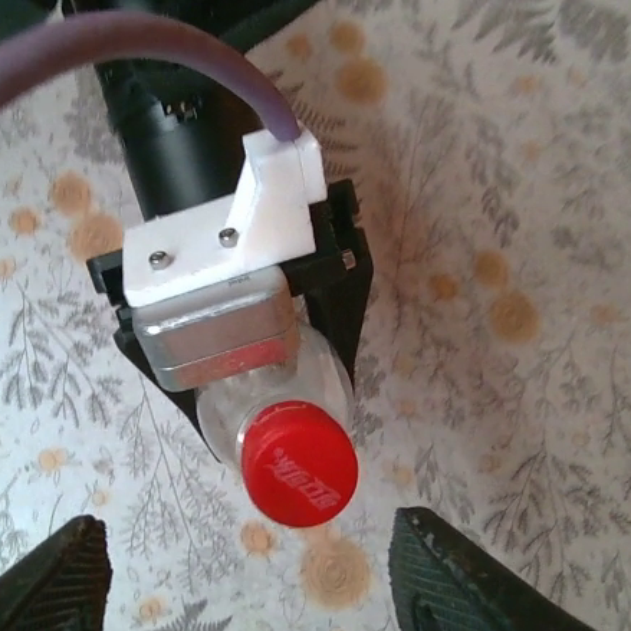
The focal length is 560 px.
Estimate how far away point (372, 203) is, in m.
0.416
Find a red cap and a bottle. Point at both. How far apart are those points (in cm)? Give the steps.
Red cap: pixel (299, 460), depth ≈ 14.0 cm
Bottle: pixel (276, 420), depth ≈ 14.4 cm
Difference across the image ≈ 1.1 cm
Depth difference = 14.4 − 14.0 = 0.4 cm
Straight-line distance = √(difference across the image² + depth difference²) = √(1.1² + 0.4²) = 1.2 cm
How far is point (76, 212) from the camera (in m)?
0.404
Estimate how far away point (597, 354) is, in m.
0.403
